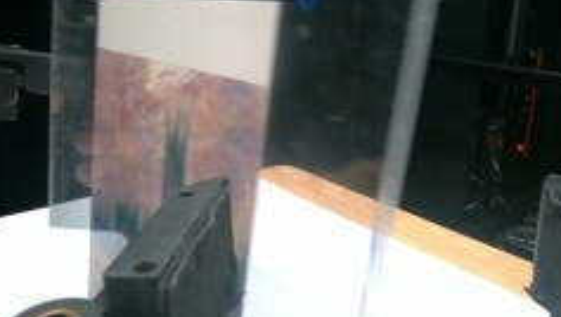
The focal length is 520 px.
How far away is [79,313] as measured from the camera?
0.215 ft

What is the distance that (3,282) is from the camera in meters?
0.467

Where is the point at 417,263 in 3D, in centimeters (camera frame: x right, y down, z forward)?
(13.3, 10.2, 48.2)

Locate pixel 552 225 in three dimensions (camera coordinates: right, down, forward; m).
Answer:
(0.049, 0.012, 0.088)

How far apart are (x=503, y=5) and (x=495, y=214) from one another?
0.789 m

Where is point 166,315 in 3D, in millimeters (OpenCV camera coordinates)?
(-14, 20, 67)

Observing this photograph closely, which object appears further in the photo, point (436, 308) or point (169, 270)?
point (436, 308)

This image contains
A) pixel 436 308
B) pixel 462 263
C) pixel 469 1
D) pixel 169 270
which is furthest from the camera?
pixel 469 1

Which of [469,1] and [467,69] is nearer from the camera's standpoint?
[467,69]

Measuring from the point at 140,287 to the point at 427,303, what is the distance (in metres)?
0.393

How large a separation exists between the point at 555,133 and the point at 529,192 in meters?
0.267

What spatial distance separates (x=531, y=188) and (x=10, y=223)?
1.877 meters

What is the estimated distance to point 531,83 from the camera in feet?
3.541

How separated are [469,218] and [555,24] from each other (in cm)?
80.6

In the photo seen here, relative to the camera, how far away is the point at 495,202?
73.06 inches

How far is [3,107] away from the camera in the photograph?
0.260m

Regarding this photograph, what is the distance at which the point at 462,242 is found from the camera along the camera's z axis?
0.552 m

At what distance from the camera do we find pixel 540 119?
74.24 inches

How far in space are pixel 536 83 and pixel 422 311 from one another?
2.767ft

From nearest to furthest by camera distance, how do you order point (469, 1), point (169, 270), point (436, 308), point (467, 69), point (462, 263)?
point (169, 270)
point (436, 308)
point (462, 263)
point (467, 69)
point (469, 1)

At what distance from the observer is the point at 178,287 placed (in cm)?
6.9

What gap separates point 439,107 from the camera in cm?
171.6
